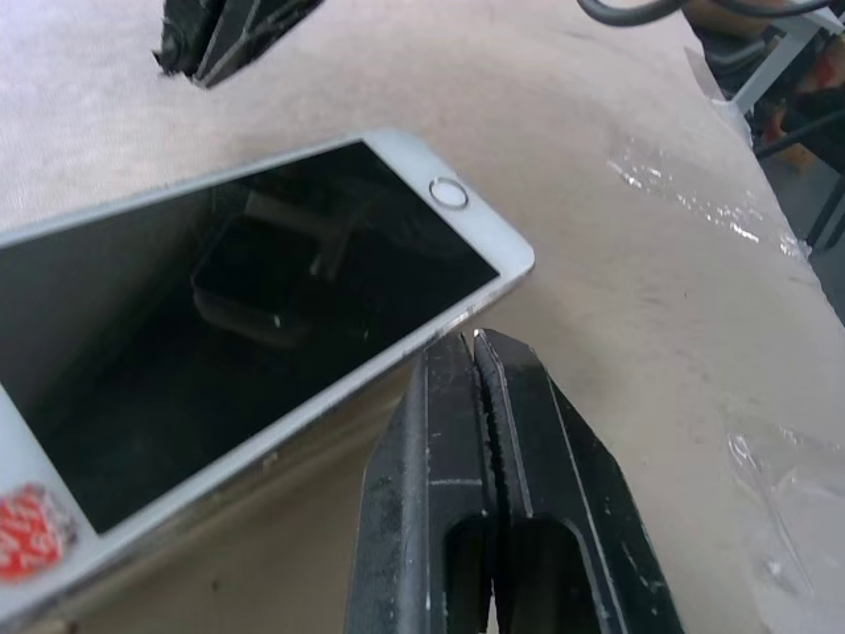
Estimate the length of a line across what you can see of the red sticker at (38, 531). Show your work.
Physical span ≈ 1.1 cm
Edge pixels: (38, 486), (38, 573)
Span in the image = 573 − 486 = 87 px
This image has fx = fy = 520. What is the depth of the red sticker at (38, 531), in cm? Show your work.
Distance from the camera = focal length × physical span / span in the image = 520 × 1.1 / 87 = 6.6 cm
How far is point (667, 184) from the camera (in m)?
0.204
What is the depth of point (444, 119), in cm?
17.9
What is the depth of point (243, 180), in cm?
11.4
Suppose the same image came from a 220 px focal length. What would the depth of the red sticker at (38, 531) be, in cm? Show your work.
Distance from the camera = focal length × physical span / span in the image = 220 × 1.1 / 87 = 2.8 cm
